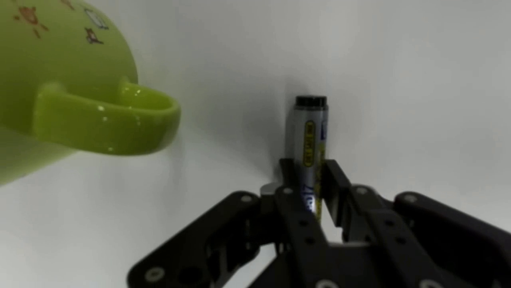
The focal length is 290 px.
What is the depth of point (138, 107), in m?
0.141
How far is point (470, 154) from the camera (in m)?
0.176
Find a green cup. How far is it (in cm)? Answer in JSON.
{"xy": [77, 106], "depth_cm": 9.4}
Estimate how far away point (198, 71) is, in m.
0.166
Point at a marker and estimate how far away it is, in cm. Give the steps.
Location: (311, 107)
Opposite edges: (294, 156), (324, 158)
Apparent size = √((324 − 294)² + (158 − 156)²) = 30 px
Physical size ≈ 1.6 cm
Distance from the camera = focal length × physical size ÷ apparent size = 290 × 1.6 ÷ 30 = 15.5 cm
